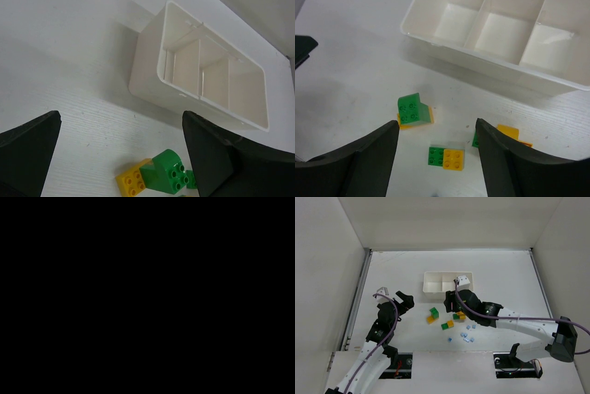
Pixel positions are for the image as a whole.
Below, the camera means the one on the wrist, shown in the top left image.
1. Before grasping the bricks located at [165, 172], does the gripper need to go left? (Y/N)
N
